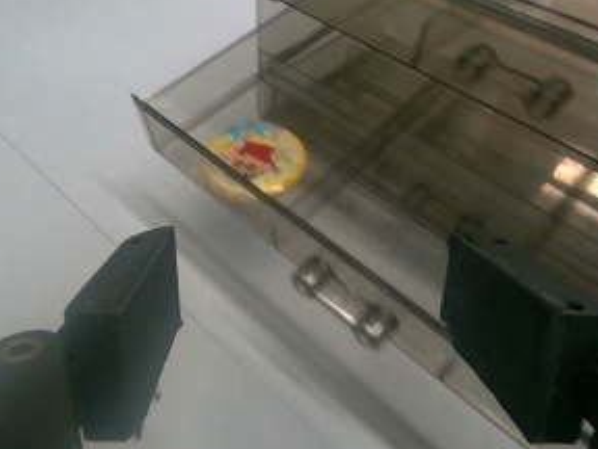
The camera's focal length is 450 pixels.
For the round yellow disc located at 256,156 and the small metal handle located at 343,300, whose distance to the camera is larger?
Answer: The round yellow disc
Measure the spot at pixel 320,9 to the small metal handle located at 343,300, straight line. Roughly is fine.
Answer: 5 inches
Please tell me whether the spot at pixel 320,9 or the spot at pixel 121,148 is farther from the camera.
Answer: The spot at pixel 121,148
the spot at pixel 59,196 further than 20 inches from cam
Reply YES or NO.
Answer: NO
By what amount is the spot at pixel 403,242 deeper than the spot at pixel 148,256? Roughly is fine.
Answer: 5 inches
